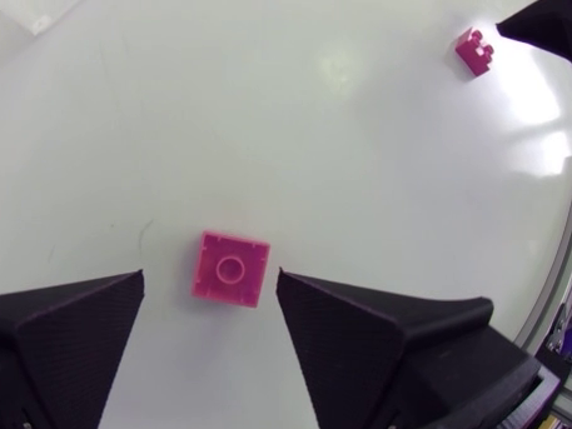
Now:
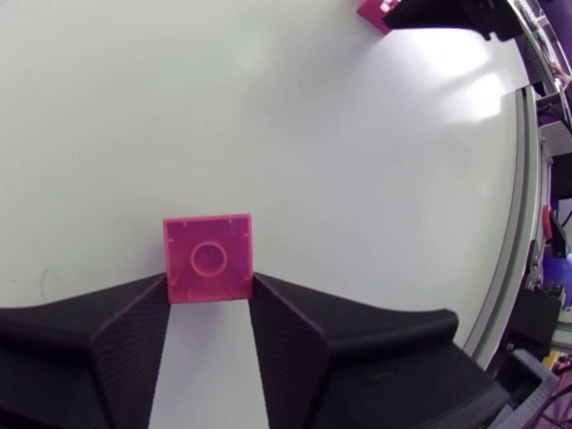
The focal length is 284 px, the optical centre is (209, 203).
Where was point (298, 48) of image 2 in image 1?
[403, 72]
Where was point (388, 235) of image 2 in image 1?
[447, 257]
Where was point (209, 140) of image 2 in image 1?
[322, 138]
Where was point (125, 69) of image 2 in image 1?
[255, 58]
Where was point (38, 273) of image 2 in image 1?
[140, 223]
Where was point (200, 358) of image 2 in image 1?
[270, 330]
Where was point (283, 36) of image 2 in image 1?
[391, 59]
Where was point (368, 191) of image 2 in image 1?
[439, 214]
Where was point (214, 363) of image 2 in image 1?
[281, 337]
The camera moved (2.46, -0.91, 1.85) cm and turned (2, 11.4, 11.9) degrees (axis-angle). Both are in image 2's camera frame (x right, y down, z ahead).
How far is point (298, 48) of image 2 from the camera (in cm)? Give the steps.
Same point in image 1: (403, 72)
Lens distortion: too large to triangulate
Depth by eye: about 15.3 cm
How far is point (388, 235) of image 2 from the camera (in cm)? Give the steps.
Same point in image 1: (447, 257)
Lens distortion: too large to triangulate
Depth by eye: about 15.2 cm
